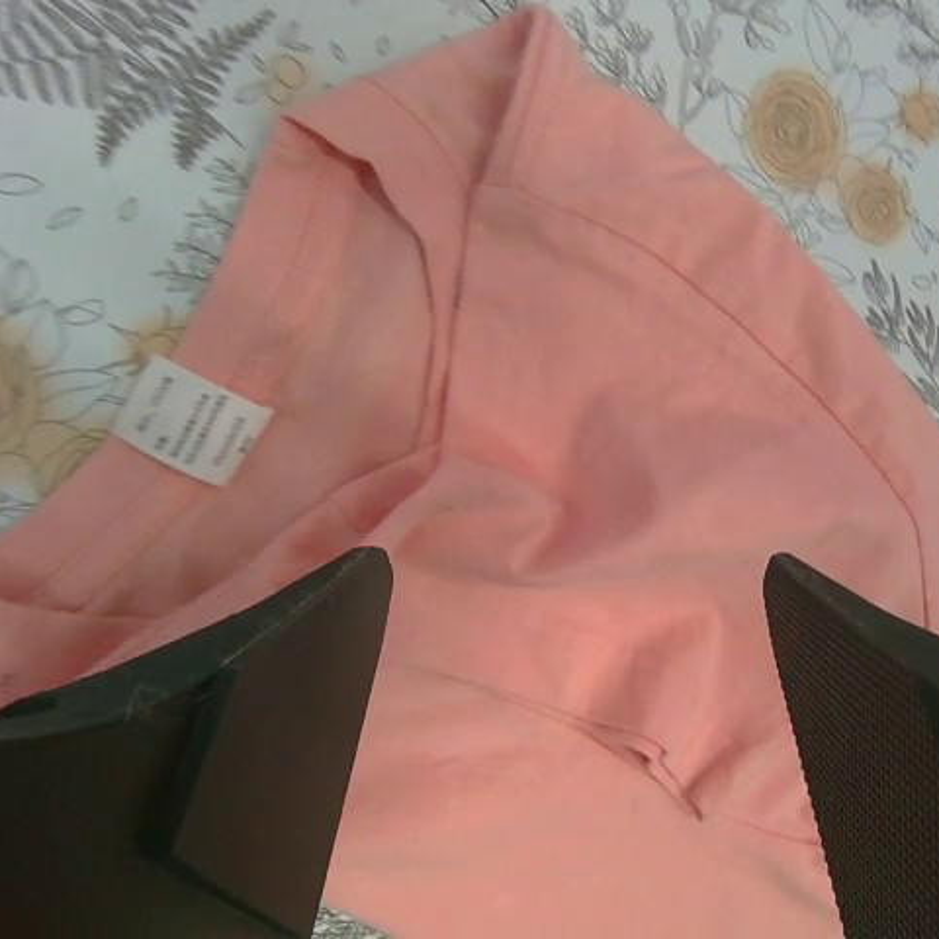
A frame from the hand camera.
If the goal is clearance from the white label, is the correct sideways move for the gripper right or left? right
For the white label at pixel 198,429 to reach the location of the salmon-pink t-shirt at pixel 560,376, what distances along the camera's left/right, up/down and forward/back are needed? In centimeters, please. Count right and up and forward as positive. (9.9, 1.9, 3.3)
